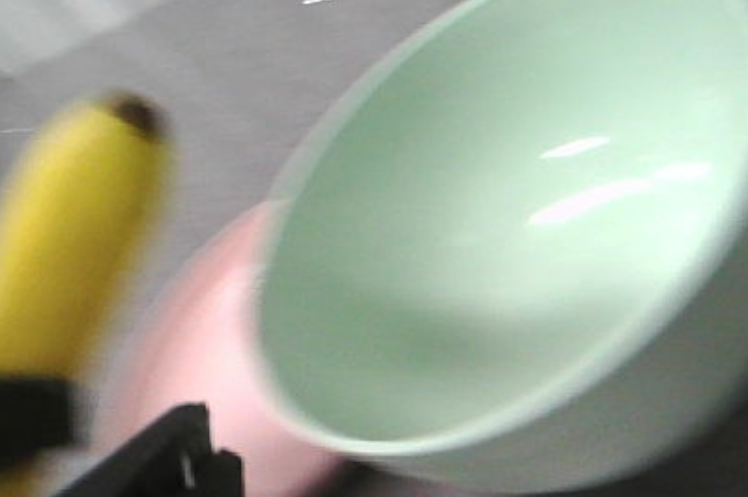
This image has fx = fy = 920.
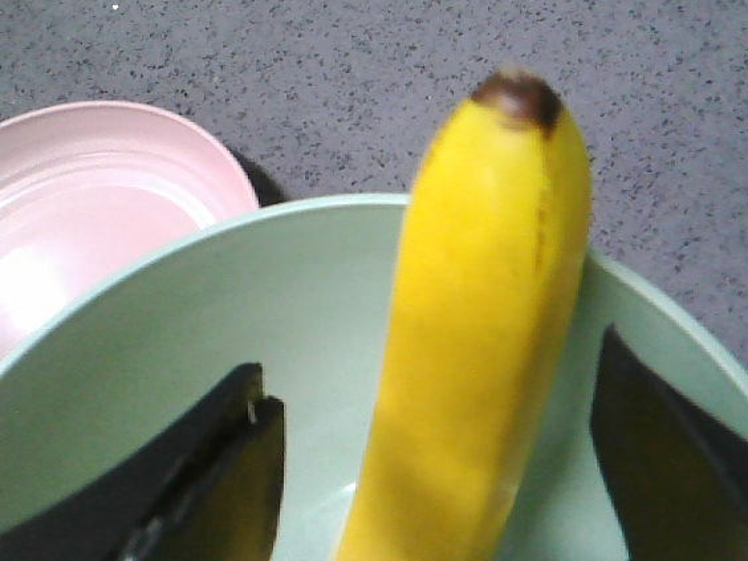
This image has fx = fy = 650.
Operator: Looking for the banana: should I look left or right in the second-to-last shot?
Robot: left
